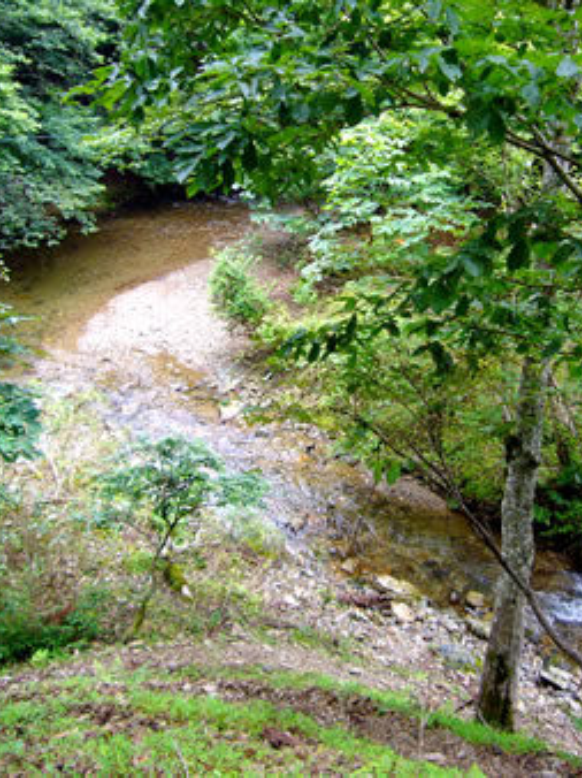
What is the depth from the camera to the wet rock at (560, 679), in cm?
468.8
